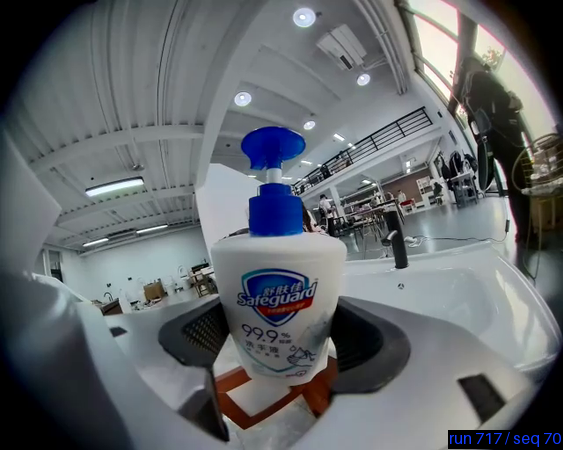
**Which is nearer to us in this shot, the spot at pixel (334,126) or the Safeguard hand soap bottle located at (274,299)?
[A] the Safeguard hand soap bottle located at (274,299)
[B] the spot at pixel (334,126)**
A

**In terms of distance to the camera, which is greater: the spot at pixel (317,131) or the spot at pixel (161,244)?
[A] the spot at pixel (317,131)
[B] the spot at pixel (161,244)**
A

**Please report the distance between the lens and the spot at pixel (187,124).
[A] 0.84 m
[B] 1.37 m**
B

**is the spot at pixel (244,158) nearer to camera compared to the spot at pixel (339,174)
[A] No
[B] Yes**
A

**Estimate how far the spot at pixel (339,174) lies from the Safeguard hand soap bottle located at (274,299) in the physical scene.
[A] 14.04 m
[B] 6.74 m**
B

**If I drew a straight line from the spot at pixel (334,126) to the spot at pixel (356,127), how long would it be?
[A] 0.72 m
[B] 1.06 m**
B

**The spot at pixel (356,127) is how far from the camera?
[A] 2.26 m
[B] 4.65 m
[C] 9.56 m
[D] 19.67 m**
B

